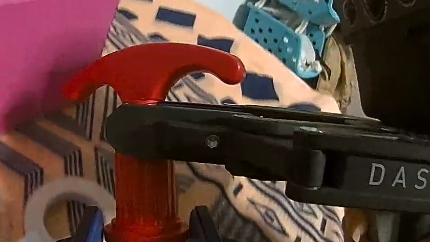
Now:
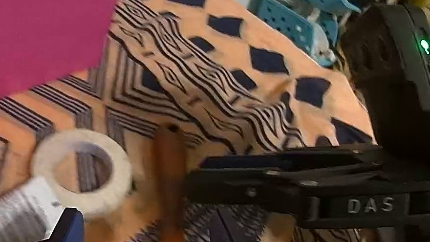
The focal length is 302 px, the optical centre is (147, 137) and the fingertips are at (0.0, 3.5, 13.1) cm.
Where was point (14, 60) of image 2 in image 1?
[0, 102]
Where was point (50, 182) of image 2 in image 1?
[42, 236]
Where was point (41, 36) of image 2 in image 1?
[28, 76]
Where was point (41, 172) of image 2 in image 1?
[33, 225]
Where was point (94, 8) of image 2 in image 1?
[86, 45]
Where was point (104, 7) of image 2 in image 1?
[93, 41]
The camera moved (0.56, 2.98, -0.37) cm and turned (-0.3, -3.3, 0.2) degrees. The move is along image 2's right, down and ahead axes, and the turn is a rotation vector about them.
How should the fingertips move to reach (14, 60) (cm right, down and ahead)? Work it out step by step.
In image 1: (0, 102)
Lens distortion: too large to triangulate
Depth by eye ≈ 18.5 cm
Right of the camera ≈ -9.0 cm
Down from the camera ≈ -5.2 cm
Offset = (right, down, depth) - fingertips = (-9.0, -5.2, 18.5) - (0.0, 3.5, 13.1) = (-9.0, -8.7, 5.4) cm
Between the fingers? no
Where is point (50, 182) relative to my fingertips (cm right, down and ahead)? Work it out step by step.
In image 1: (42, 236)
Lens distortion: too large to triangulate
Depth by eye ≈ 16.2 cm
Right of the camera ≈ -5.5 cm
Down from the camera ≈ 2.5 cm
Offset = (right, down, depth) - fingertips = (-5.5, 2.5, 16.2) - (0.0, 3.5, 13.1) = (-5.5, -1.0, 3.1) cm
Between the fingers? no
